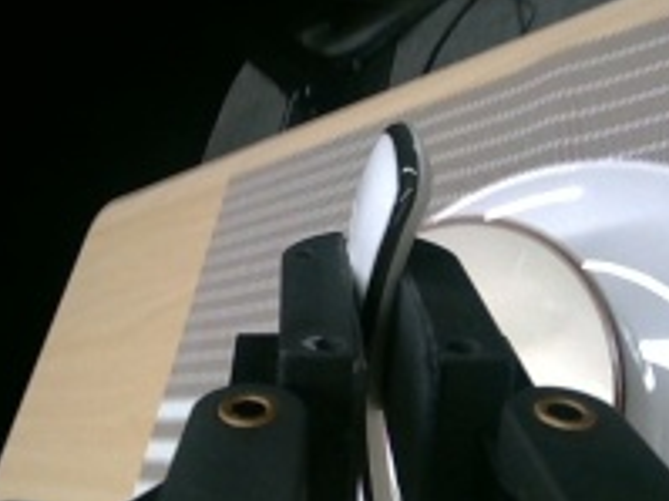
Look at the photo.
- camera depth of the white spoon located at (388, 230): 9.3cm
- the surface at (647, 196) camera depth: 25.2cm
- distance between the surface at (647, 196) and the white spoon located at (388, 230): 18.7cm
- the surface at (425, 25) compared to the surface at (519, 210), nearer: The surface at (519, 210)
- extra depth of the surface at (492, 230) over the surface at (314, 374): 14.0cm
- the surface at (223, 294)/the surface at (324, 287) farther from lens: The surface at (223, 294)
- straight-line distance the surface at (492, 230) to the surface at (519, 210): 7.2cm
